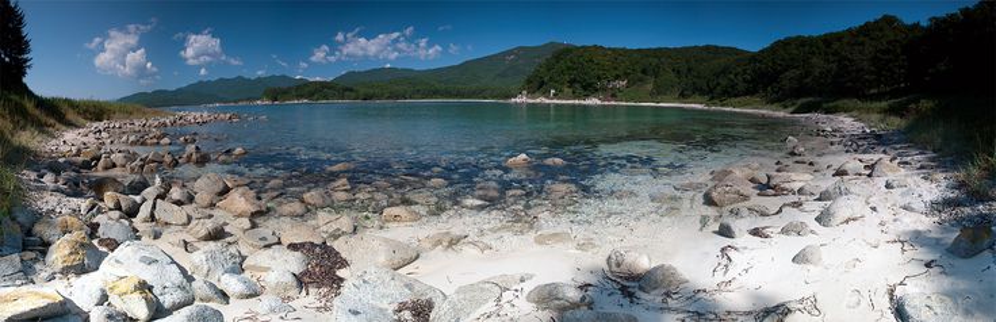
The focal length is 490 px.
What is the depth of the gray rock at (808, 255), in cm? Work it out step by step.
Edge pixels: (791, 258), (822, 258)
Actual size ≈ 38.8 cm
Size in pixels = 822 - 791 = 31 px
Depth = focal length · actual size / size in pixels = 490 · 38.8 / 31 = 613.3 cm
